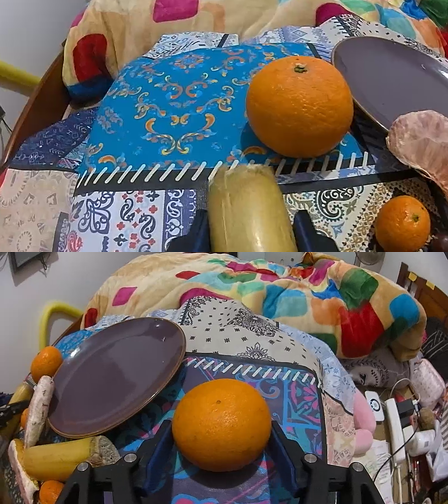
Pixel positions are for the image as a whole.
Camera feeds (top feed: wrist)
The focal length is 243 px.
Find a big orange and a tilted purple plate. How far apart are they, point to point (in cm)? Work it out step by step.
Big orange: pixel (300, 107), depth ≈ 12.0 cm
Tilted purple plate: pixel (410, 91), depth ≈ 19.9 cm
Difference across the image ≈ 13.9 cm
Depth difference = 19.9 - 12.0 = 7.9 cm
Straight-line distance = √(difference across the image² + depth difference²) = √(13.9² + 7.9²) = 16.0 cm
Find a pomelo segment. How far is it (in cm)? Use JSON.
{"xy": [445, 173], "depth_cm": 10.8}
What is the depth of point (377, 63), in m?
0.219
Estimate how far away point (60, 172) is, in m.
0.243
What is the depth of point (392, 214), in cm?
10.6
